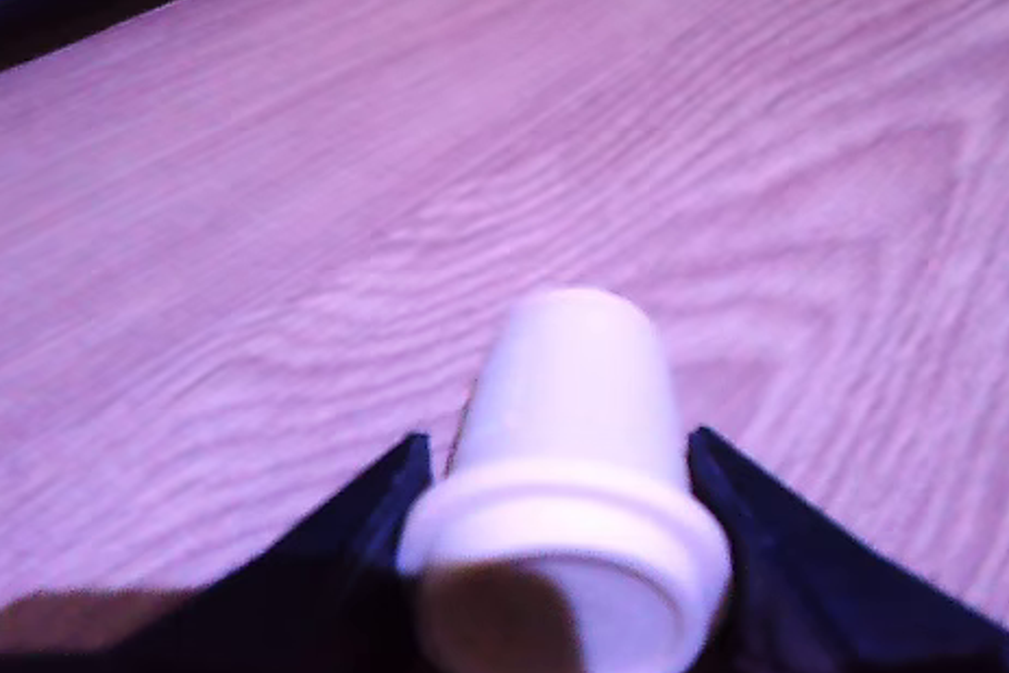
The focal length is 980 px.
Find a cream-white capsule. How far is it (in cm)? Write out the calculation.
Pixel: (567, 502)
Edges: (397, 559), (684, 462)
Size in the image = √((684 − 397)² + (559 − 462)²) = 303 px
Physical size ≈ 3.2 cm
Depth = focal length × physical size / size in the image = 980 × 3.2 / 303 = 10.3 cm
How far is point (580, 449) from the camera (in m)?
0.099
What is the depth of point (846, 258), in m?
0.167
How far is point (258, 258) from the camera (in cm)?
16.3
